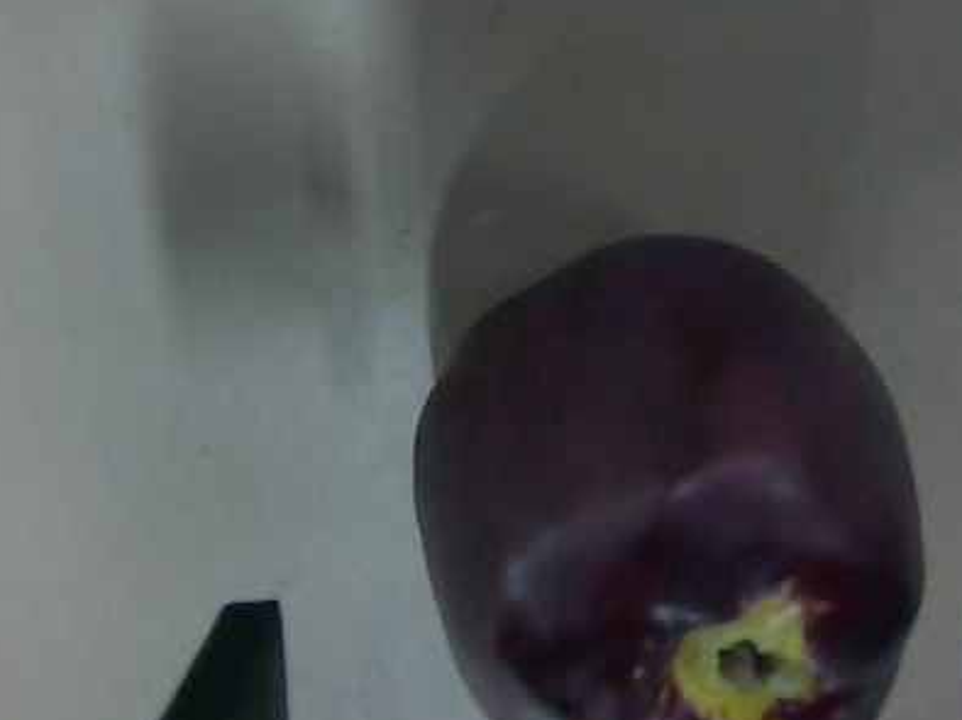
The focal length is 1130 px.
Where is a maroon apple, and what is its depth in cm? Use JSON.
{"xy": [665, 496], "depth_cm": 14.2}
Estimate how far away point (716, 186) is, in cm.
19.5
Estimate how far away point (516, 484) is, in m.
0.155
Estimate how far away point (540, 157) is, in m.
0.190
